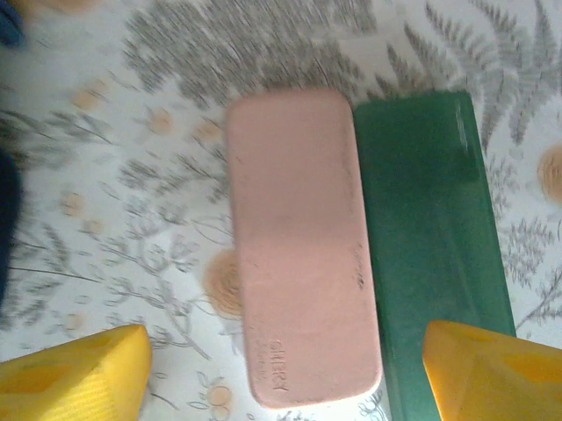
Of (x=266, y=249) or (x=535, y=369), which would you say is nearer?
(x=535, y=369)

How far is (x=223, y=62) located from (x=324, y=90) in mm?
68

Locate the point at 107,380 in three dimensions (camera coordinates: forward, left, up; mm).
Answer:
(73, 38, -36)

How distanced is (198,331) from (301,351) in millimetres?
64

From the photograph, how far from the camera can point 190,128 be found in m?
0.203

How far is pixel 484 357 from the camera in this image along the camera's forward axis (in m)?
0.069

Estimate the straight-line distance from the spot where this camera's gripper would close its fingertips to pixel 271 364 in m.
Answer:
0.086

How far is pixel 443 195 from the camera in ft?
0.600

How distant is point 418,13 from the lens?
21.5cm

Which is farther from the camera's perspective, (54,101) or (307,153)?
(54,101)

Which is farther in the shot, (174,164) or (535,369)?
(174,164)

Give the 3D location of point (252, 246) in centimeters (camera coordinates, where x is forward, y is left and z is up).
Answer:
(17.1, 1.5, -1.8)

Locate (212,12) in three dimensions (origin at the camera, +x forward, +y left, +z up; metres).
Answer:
(0.208, 0.044, 0.121)

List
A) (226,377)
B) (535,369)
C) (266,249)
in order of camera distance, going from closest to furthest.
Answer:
(535,369) < (266,249) < (226,377)

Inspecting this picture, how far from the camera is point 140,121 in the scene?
0.202 meters

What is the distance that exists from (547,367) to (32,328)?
0.764 ft

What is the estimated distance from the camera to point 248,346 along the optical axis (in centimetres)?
16.9

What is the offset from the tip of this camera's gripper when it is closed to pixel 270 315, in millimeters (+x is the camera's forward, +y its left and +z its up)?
(77, 8, -17)

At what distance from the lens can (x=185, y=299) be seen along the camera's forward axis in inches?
7.75

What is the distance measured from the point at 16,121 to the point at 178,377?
0.176 m

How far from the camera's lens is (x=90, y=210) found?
0.646 ft

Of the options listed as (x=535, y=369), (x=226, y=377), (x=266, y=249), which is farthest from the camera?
(x=226, y=377)

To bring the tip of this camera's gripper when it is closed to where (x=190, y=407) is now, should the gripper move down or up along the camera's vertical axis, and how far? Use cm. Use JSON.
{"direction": "down", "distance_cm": 7.7}

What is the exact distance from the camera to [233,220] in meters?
0.173

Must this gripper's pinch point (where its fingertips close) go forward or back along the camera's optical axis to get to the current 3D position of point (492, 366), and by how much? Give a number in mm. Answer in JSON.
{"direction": "back", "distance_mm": 27}

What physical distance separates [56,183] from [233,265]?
0.113 meters

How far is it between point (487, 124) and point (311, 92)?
118 millimetres
